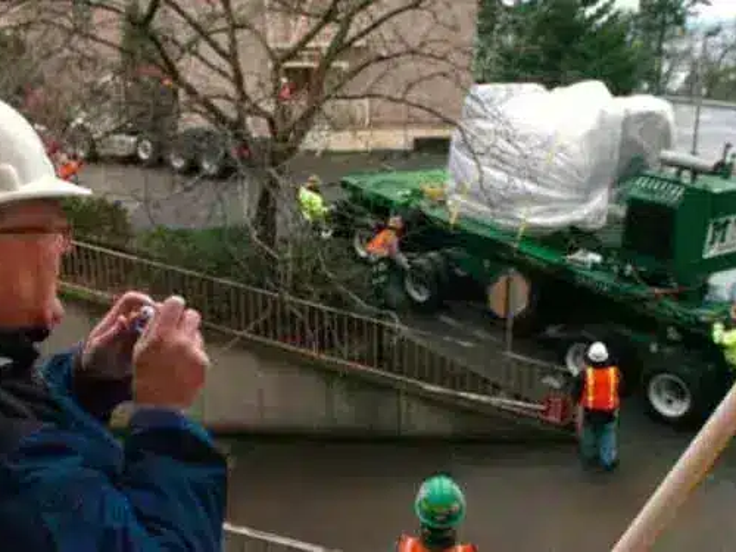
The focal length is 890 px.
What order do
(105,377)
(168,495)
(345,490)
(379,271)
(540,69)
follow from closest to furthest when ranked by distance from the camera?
(168,495) → (105,377) → (345,490) → (379,271) → (540,69)

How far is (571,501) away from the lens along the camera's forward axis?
26.9 ft

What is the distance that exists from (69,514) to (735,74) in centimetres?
4686

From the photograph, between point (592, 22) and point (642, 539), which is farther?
point (592, 22)

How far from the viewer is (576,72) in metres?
24.5

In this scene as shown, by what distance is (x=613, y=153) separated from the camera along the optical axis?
35.4 feet

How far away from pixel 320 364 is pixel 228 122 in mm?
2725

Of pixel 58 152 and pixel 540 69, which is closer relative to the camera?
pixel 58 152

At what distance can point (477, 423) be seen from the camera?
9.17 metres

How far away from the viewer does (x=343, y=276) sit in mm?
9763

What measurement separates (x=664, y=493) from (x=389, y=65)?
9.46 metres

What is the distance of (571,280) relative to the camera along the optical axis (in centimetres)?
1049

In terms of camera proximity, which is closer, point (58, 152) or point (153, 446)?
point (153, 446)

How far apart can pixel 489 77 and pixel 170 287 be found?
7063 mm

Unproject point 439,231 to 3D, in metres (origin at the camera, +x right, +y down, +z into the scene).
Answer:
(0.99, -0.61, 12.43)

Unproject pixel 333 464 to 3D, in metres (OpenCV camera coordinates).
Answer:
(-0.35, 1.89, 8.92)

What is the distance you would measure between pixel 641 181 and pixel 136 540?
379 inches

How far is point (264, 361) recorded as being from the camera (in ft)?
30.2

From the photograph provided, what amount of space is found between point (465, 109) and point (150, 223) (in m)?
4.29

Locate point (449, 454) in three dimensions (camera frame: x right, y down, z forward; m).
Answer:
(0.83, 1.81, 9.09)

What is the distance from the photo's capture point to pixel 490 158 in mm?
11168

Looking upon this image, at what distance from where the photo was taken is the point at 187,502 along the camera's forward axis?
1.36m

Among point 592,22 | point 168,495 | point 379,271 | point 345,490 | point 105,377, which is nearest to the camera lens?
point 168,495
